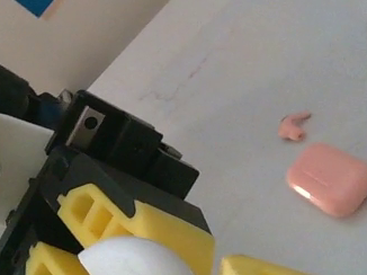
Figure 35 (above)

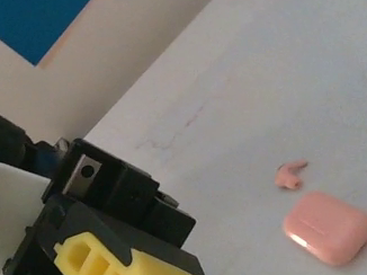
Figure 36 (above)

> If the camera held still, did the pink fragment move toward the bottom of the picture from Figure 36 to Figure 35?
no
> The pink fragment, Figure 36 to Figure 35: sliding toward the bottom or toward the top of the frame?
toward the top
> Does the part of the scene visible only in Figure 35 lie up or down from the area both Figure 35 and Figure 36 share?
down
